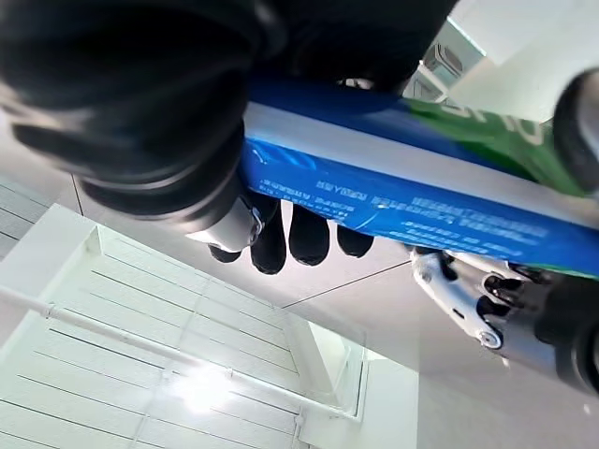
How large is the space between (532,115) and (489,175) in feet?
2.171

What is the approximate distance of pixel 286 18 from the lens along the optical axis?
71 millimetres

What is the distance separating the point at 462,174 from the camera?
85mm

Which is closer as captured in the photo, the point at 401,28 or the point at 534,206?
the point at 401,28

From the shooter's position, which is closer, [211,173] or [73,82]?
[73,82]

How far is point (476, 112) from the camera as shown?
0.092 m

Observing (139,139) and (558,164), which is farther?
(558,164)

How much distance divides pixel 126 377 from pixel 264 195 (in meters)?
2.042

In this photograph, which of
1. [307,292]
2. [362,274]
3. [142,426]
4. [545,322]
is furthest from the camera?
[142,426]

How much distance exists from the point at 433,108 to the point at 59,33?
9.4cm

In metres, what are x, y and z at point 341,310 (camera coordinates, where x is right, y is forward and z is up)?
(0.246, 1.300, -0.314)

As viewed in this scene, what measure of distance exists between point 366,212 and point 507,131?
0.050 meters

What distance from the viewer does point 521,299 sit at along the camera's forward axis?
0.258m

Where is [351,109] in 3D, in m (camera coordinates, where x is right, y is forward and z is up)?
(0.019, 0.085, 0.037)

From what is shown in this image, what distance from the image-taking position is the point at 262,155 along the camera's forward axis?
0.085 metres

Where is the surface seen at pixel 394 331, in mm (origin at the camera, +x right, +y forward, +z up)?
(483, 1311, -411)

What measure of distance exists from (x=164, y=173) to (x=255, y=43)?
0.127ft

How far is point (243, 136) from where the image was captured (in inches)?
3.24

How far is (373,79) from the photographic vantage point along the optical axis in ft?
0.283

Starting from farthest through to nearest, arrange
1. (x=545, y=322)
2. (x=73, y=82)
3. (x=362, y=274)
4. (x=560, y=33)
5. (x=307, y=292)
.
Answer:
(x=307, y=292), (x=362, y=274), (x=560, y=33), (x=545, y=322), (x=73, y=82)

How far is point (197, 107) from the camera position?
0.215ft

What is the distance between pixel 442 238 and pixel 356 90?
0.053 meters

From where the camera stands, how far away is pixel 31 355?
5.132 ft
